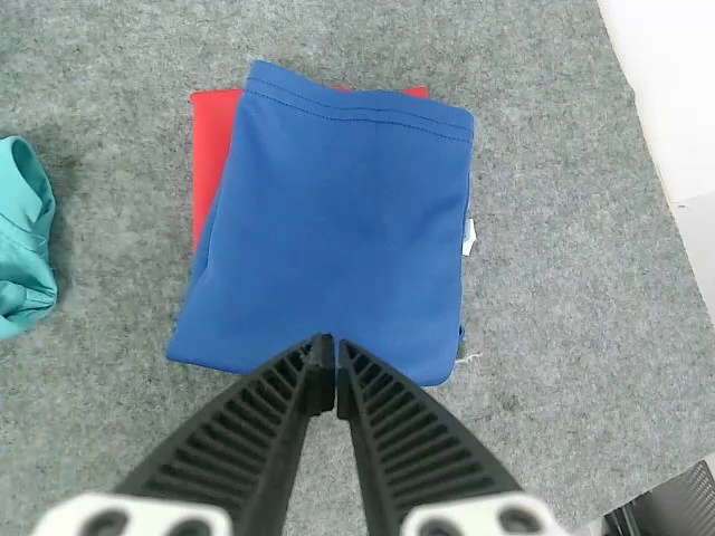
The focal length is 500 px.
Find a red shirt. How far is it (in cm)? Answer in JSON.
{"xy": [213, 124], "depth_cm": 29.7}
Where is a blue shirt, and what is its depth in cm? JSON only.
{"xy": [336, 213], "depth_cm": 27.3}
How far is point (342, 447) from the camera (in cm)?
32.3
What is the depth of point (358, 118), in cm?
28.7
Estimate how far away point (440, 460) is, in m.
0.088
